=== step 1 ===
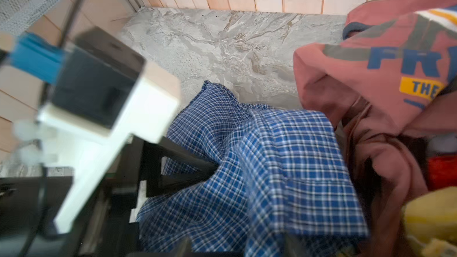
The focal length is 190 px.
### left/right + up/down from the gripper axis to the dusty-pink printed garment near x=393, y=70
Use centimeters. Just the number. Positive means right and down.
(10.7, -6.5)

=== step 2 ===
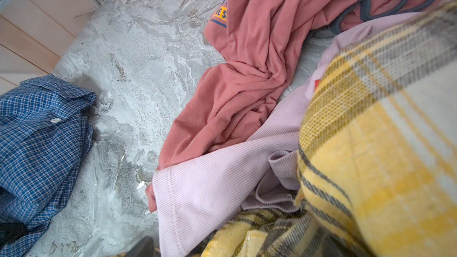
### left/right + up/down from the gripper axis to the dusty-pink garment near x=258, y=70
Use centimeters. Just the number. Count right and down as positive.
(2.4, -5.1)

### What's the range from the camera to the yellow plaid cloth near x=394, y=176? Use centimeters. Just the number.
5.8

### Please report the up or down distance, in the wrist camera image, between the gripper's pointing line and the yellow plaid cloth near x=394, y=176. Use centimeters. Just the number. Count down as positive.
-5.1

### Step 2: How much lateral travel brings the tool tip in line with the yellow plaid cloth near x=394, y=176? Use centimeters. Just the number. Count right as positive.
4.7

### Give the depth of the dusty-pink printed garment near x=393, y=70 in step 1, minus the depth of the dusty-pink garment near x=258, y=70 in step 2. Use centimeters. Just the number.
-8.1

